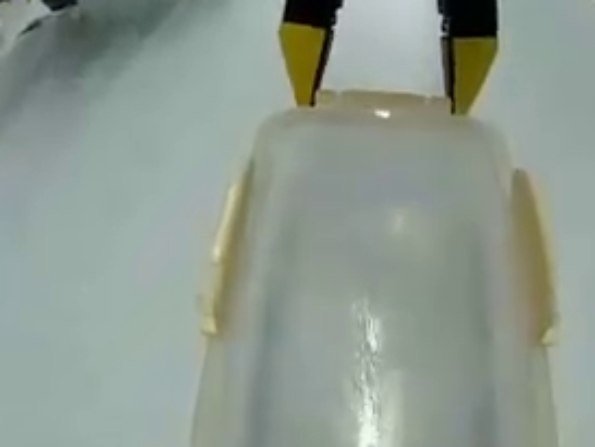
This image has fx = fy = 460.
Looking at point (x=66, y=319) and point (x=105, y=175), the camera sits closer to point (x=66, y=319).
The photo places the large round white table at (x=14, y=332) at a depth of 25.2 cm.
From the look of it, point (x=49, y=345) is 24.0 cm from the camera.
